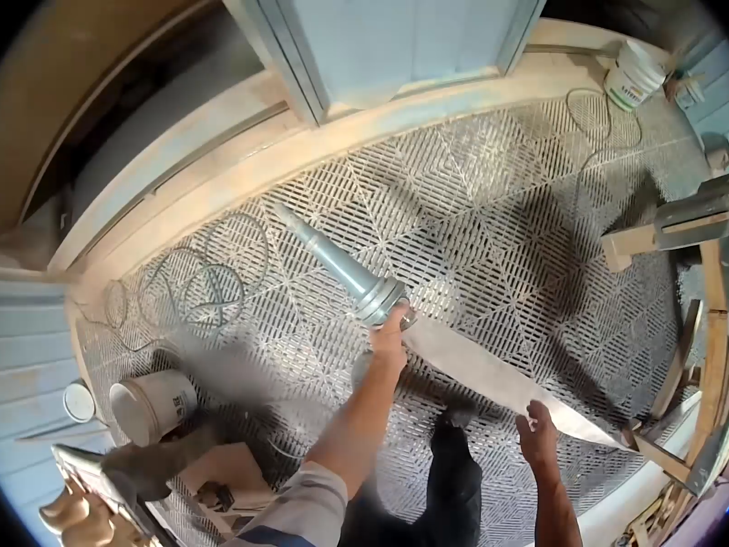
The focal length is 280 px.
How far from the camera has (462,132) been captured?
1.014 metres

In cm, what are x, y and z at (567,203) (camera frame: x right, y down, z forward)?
(87.8, -30.7, 95.2)

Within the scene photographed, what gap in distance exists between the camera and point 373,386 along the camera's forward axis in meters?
0.392

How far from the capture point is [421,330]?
52.5cm

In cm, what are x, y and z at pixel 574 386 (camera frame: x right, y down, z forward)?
(93.3, 50.4, 90.9)

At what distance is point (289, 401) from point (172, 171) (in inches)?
44.95

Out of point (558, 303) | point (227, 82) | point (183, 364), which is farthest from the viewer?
point (183, 364)

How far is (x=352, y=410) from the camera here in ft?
1.138

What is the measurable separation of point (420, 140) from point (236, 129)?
0.767m

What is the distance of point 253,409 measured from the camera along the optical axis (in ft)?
3.417

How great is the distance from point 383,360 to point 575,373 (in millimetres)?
1049

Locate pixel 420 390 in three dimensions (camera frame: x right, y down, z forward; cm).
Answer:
(21.4, 44.7, 98.9)

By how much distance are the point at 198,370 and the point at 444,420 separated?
1096 millimetres

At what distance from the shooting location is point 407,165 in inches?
40.70

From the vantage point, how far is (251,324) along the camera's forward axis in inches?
41.75

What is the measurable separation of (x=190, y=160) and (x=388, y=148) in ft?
2.860

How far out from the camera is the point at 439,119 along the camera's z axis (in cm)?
101.9

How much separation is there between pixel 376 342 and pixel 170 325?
114.3cm

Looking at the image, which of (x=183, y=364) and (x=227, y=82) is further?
(x=183, y=364)

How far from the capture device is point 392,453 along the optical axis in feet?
3.161

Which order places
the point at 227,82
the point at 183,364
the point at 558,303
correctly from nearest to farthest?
the point at 227,82 < the point at 558,303 < the point at 183,364

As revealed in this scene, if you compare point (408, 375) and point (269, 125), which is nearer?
point (408, 375)

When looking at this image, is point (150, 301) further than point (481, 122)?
Yes
